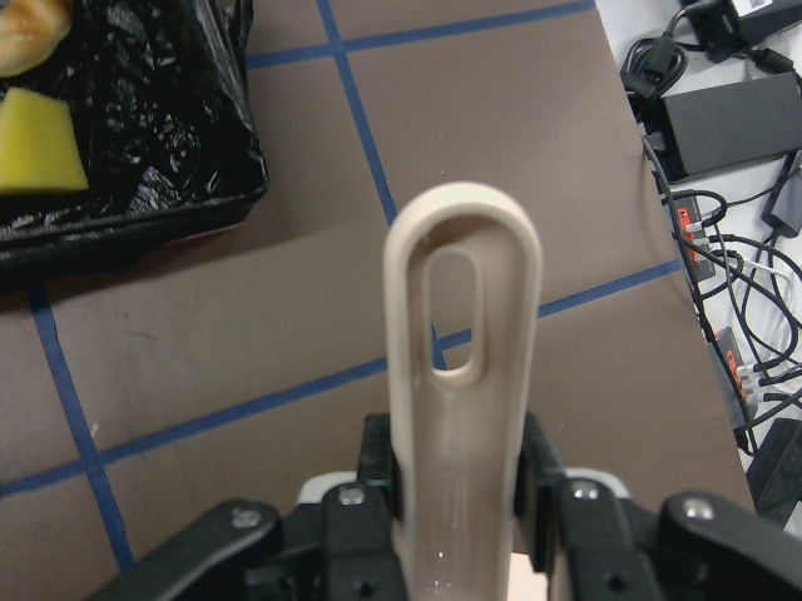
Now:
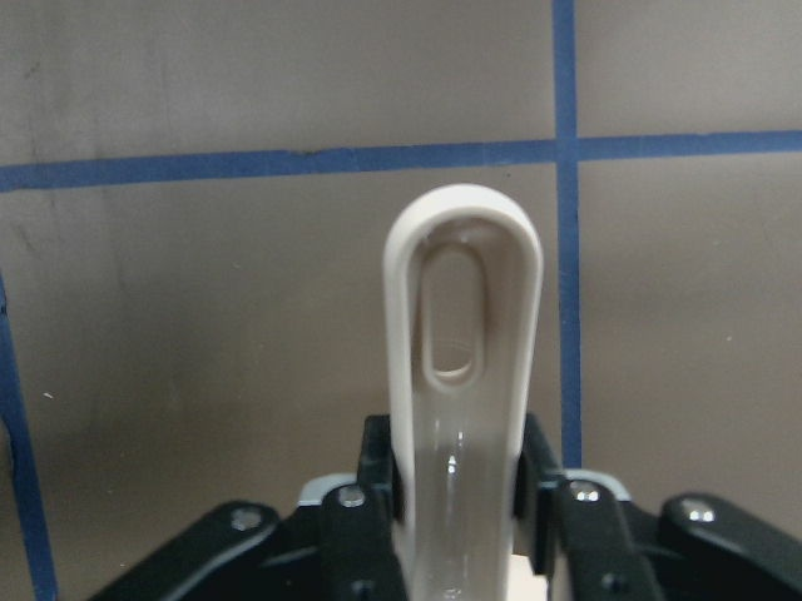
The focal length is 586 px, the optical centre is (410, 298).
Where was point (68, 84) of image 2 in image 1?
[145, 394]
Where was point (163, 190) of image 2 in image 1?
[209, 438]
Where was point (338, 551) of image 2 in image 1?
on the gripper
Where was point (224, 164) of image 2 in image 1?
[242, 413]
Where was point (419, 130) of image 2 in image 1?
[348, 362]
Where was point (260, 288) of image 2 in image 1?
[277, 480]
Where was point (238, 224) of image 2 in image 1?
[257, 445]
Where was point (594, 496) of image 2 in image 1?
on the gripper
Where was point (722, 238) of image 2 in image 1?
[538, 372]
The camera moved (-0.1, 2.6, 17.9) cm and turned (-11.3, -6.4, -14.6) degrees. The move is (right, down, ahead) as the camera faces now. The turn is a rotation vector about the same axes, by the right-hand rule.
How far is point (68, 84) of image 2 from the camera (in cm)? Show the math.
In image 1: (145, 394)
Lens distortion: small
Corrected for the turn = (145, 394) rotated by (11.3, 6.4, 14.6) degrees = (220, 219)
Shift in x = 220 - 68 = 152 px
Pixels from centre = 220 - 410 = -190 px
Depth = (focal length × move right - pixels from centre × move ahead) / shift = (586 × (-0.1) - (-190) × 17.9) / 152 = (-58.6 - (-3401)) / 152 = 3342.4 / 152 = 22.0 cm
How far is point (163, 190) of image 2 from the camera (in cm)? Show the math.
In image 1: (209, 438)
Lens distortion: small
Corrected for the turn = (209, 438) rotated by (11.3, 6.4, 14.6) degrees = (269, 275)
Shift in x = 269 - 163 = 106 px
Pixels from centre = 269 - 410 = -141 px
Depth = (focal length × move right - pixels from centre × move ahead) / shift = (586 × (-0.1) - (-141) × 17.9) / 106 = (-58.6 - (-2523.9)) / 106 = 2465.3 / 106 = 23.3 cm
